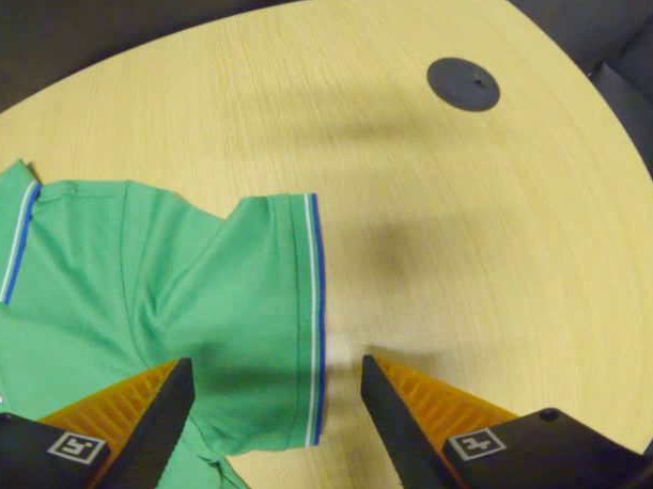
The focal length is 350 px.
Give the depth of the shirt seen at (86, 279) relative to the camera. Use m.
Depth: 0.173 metres.

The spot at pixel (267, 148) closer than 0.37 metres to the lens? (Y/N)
Y

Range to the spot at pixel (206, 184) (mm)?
That's 193 millimetres.

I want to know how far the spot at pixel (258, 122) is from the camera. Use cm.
The spot at pixel (258, 122) sits about 20.3 centimetres away.

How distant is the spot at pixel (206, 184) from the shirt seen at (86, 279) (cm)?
They're about 10.4 centimetres apart.

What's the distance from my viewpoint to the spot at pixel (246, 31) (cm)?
22.7 centimetres, roughly.

